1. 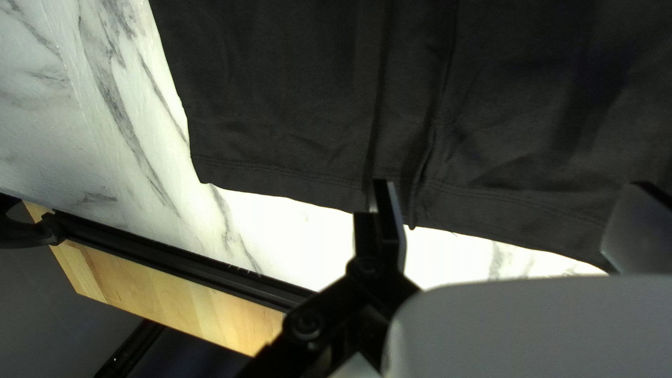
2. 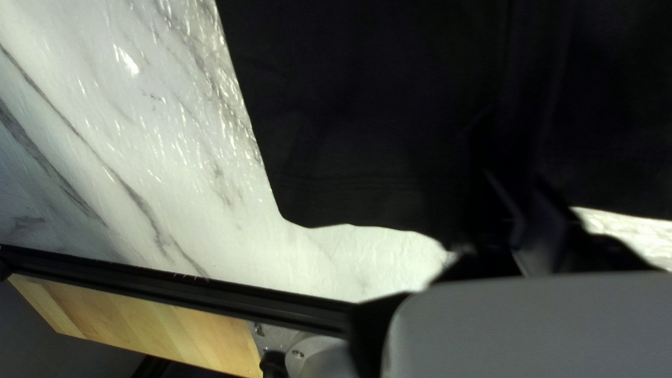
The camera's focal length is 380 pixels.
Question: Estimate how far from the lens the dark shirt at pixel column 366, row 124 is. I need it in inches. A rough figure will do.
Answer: 6 in

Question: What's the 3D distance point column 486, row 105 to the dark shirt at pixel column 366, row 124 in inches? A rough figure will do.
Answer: 2 in

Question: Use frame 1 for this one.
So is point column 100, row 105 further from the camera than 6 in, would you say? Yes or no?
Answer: Yes

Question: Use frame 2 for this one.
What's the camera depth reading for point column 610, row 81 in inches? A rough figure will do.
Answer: 5 in

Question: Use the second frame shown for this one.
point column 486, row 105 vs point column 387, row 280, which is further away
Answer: Point column 387, row 280

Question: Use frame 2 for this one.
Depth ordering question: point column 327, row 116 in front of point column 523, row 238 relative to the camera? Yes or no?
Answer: No

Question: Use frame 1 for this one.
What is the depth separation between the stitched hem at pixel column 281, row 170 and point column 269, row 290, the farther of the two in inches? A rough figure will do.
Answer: 3 in

